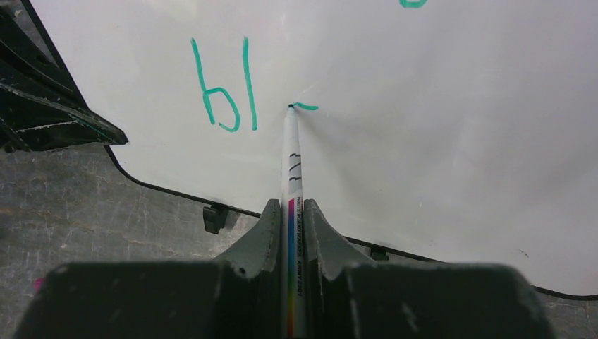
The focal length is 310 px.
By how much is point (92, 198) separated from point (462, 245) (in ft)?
1.197

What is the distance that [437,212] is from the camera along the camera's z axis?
211mm

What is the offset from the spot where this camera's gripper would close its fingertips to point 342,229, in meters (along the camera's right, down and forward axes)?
(0.039, 0.032, 0.107)

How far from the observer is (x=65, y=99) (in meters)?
0.235

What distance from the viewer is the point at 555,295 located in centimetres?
23.6

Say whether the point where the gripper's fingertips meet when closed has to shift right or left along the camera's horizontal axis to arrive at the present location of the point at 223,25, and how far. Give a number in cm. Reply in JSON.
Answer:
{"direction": "left", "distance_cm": 3.8}

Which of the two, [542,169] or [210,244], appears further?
[210,244]

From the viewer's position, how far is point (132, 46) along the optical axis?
18.7cm

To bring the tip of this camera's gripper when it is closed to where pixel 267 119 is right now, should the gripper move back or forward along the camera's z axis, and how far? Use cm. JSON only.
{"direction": "forward", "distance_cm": 4.8}

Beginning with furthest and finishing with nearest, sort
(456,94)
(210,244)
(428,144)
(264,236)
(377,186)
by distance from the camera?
(210,244) > (377,186) > (428,144) > (456,94) > (264,236)

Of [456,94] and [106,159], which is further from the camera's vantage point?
[106,159]

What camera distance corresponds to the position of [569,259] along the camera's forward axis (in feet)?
0.672

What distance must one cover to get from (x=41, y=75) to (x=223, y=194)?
0.166 meters

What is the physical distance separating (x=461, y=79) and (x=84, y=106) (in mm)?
267

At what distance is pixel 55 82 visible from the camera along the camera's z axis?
0.779ft

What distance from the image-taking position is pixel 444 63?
0.143 metres

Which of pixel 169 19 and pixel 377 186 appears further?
pixel 377 186

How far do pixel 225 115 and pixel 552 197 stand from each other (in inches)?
8.12

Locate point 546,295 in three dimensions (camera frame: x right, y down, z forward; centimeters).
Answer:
(20.7, 10.3, 25.0)

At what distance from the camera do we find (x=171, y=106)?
214mm

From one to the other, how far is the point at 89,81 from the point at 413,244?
0.274 metres

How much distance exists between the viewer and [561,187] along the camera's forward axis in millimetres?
169

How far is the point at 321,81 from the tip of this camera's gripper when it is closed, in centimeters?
7.0

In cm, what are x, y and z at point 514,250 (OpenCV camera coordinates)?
(15.4, 5.7, 21.5)

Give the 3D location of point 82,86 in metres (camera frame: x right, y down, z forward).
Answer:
(-0.161, -0.063, 0.226)

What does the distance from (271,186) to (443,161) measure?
0.417ft

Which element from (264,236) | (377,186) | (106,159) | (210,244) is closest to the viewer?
(264,236)
